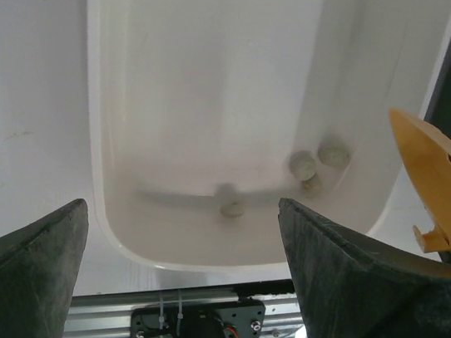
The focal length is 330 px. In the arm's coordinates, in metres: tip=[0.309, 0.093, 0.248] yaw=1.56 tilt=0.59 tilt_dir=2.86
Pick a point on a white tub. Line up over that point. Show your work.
White tub: at (226, 69)
Where the gripper would land: (148, 121)
Offset right in the picture: about 0.089 m
Offset up in the picture: about 0.055 m
Picture right, in the arm's axes = (cos(yaw), sin(yaw)) = (cos(1.56), sin(1.56)) = (0.011, 1.000)
Picture up, in the arm's axes = (-sin(yaw), cos(yaw)) = (-1.000, 0.011)
Move = offset right * picture right + offset up * picture up = 0.089 * (0.011, 1.000) + 0.055 * (-1.000, 0.011) = (-0.054, 0.090) m
New position = tip + move = (0.309, 0.093) + (-0.054, 0.090) = (0.255, 0.183) m
Length of the move = sqrt((-0.054)^2 + 0.090^2) = 0.105 m
Lined up to begin with (within 0.02 m)? 0.105 >= 0.02, so no
